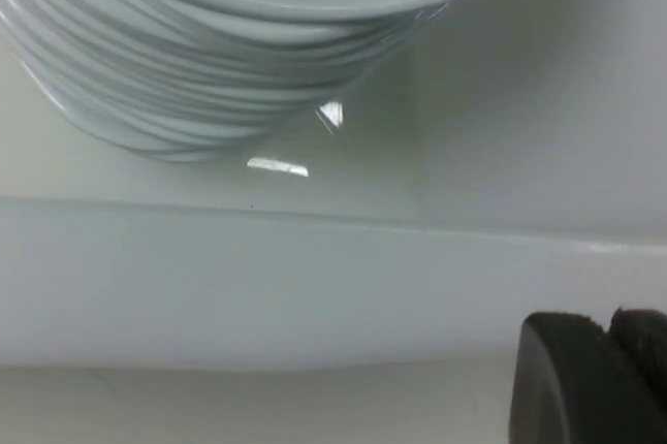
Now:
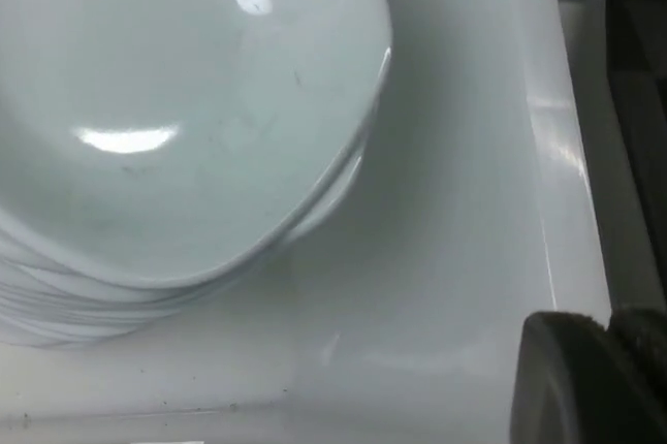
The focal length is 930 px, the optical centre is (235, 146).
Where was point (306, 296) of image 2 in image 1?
[431, 144]
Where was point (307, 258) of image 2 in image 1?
[433, 103]
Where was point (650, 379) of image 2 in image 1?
on the gripper
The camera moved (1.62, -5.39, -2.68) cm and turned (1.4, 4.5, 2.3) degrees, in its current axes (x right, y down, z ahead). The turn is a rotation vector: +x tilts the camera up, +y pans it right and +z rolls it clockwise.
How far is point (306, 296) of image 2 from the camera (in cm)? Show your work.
Same point in image 1: (431, 144)
Lens distortion: small
With the camera's turn undone = (431, 144) rotated by (-1.4, -4.5, -2.3) degrees = (356, 160)
Disparity in y = 160 − 296 = -136 px
Pixels from centre = 160 − 146 = 14 px
Depth = (focal length × move down − pixels from centre × move ahead) / disparity = (930 × (-5.39) − 14 × (-2.68)) / (-136) = (-5012.7 − (-37.52)) / (-136) = -4975.18 / (-136) = 36.6 cm
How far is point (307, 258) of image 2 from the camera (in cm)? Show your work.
Same point in image 1: (433, 103)
Lens distortion: small
With the camera's turn undone = (433, 103) rotated by (-1.4, -4.5, -2.3) degrees = (356, 120)
Disparity in y = 120 − 258 = -138 px
Pixels from centre = 120 − 146 = -26 px
Depth = (focal length × move down − pixels from centre × move ahead) / disparity = (930 × (-5.39) − (-26) × (-2.68)) / (-138) = (-5012.7 − 69.68) / (-138) = -5082.38 / (-138) = 36.8 cm
